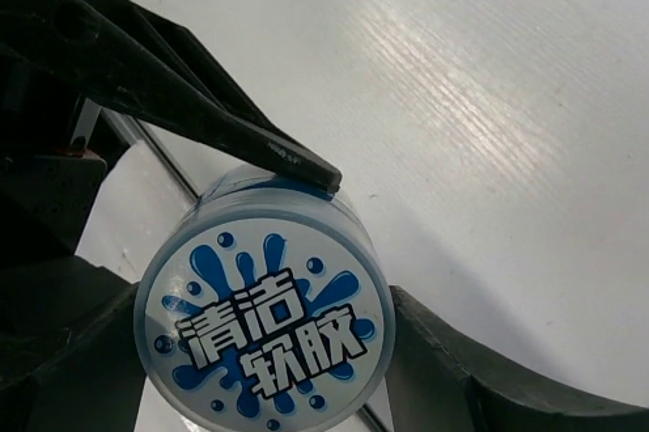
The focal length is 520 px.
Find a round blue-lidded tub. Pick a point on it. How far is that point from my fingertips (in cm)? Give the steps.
Where the fingertips would meet: pixel (265, 295), depth ≈ 14.9 cm
Round blue-lidded tub: pixel (264, 310), depth ≈ 12.5 cm
Ahead = object depth - fingertip depth = 12.5 - 14.9 = -2.4 cm
Right of the fingertips ≈ 0.1 cm
Down from the fingertips ≈ 0.1 cm
Total distance = √(ahead² + right² + down²) = √((-2.4)² + 0.1² + 0.1²) = 2.4 cm
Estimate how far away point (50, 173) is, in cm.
16.6
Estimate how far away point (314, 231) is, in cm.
12.0
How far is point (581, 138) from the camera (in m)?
0.321
